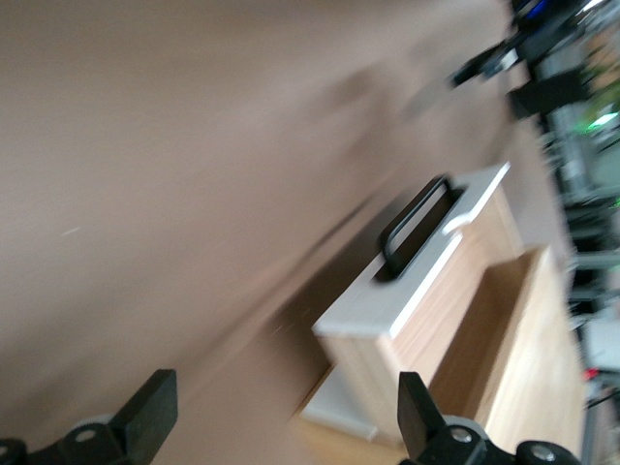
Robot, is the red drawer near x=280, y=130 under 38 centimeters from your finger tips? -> I can't tell, because I don't see any red drawer.
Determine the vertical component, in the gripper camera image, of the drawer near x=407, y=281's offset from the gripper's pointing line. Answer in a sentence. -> The TCP, moving up or down in the tool frame to center on the drawer near x=407, y=281, needs to go 0.9 centimeters up.
